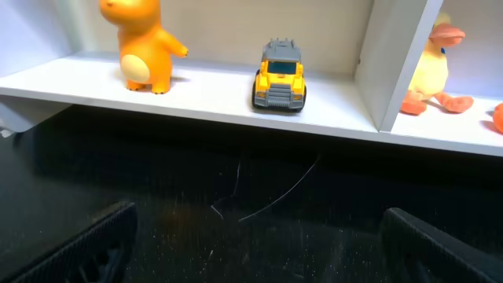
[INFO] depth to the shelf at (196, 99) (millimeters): 337
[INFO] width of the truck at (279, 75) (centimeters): 5.4
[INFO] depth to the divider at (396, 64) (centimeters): 26.2
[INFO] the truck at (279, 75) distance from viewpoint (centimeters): 28.9
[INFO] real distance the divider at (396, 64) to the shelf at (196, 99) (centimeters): 23.5
